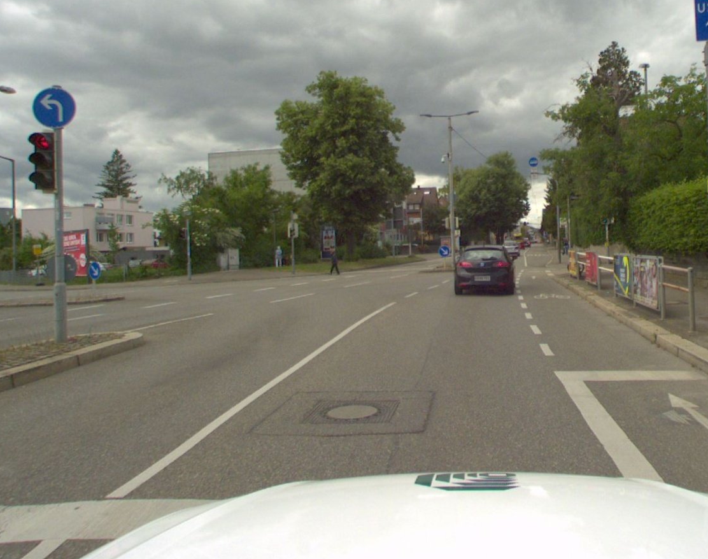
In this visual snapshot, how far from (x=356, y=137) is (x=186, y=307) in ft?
98.9

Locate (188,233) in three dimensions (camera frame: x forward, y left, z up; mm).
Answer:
(39795, 9707, 2865)

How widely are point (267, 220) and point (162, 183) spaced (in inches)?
435

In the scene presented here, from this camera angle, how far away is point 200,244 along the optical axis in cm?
3938

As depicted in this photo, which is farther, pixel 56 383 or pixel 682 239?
pixel 682 239

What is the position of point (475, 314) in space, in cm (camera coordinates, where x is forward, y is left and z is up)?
(1266, -259, -71)

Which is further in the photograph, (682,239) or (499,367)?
(682,239)

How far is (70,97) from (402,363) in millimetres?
6277

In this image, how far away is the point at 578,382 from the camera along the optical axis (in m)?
6.40

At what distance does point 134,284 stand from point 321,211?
54.0ft

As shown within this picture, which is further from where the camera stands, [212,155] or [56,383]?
[212,155]

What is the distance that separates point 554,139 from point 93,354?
20988mm

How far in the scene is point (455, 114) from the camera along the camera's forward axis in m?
34.7

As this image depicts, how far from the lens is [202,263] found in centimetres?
4128

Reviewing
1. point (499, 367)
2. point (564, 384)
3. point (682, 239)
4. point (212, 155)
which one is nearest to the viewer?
point (564, 384)

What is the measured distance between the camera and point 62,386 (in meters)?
7.87

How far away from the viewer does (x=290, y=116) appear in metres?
49.7

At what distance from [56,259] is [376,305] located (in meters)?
38.8

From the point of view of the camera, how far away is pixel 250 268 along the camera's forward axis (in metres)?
44.5

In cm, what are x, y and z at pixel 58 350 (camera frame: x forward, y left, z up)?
(922, 387, -91)

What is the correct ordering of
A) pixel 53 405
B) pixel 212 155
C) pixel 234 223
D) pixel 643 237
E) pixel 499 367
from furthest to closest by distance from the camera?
pixel 212 155, pixel 234 223, pixel 643 237, pixel 499 367, pixel 53 405

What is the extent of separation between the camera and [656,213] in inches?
677

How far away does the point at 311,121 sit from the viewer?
48.0 meters
